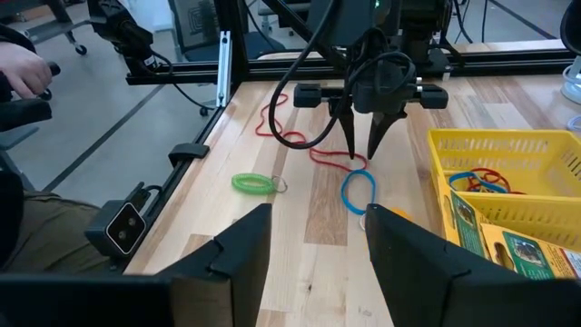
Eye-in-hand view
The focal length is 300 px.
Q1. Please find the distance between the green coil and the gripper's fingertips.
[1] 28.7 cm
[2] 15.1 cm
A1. 1

